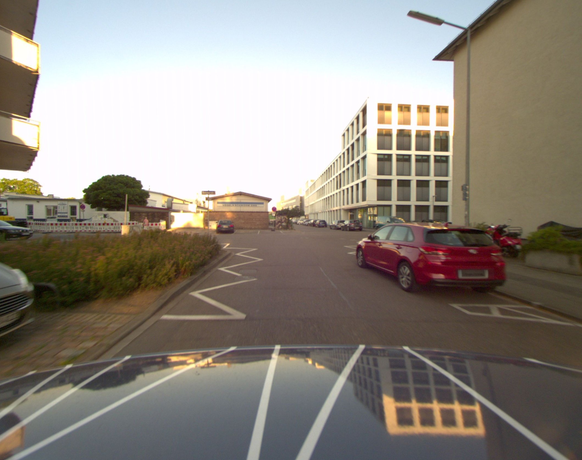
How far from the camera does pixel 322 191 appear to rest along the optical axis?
70812mm

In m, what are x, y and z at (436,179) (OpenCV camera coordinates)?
(19.56, -6.92, 34.68)

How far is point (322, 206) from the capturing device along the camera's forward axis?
68.5 meters

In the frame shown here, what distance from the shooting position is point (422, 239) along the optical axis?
17.1 ft

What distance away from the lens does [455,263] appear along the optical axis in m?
4.67

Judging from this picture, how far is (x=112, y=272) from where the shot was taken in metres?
4.38

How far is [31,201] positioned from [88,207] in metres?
7.42

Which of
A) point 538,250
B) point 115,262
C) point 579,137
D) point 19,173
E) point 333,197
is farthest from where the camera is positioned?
point 333,197

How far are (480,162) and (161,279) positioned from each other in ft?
54.0

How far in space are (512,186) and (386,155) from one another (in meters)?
23.1

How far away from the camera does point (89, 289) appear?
13.8ft

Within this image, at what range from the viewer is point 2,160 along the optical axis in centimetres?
924

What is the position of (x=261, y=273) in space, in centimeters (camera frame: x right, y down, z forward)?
(-95, 135, 784)

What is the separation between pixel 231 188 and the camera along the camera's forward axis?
35.9 m

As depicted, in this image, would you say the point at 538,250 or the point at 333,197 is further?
the point at 333,197

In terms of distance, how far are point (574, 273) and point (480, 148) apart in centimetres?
988

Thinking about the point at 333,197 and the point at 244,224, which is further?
the point at 333,197

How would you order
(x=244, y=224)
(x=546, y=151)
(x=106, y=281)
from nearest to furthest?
(x=106, y=281) → (x=546, y=151) → (x=244, y=224)

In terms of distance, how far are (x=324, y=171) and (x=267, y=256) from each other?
5726cm

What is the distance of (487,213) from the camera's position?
13.7 meters

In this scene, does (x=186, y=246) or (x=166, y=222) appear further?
(x=166, y=222)

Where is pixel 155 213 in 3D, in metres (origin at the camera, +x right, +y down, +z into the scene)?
(-16.67, -2.04, 29.60)

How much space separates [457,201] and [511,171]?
350cm
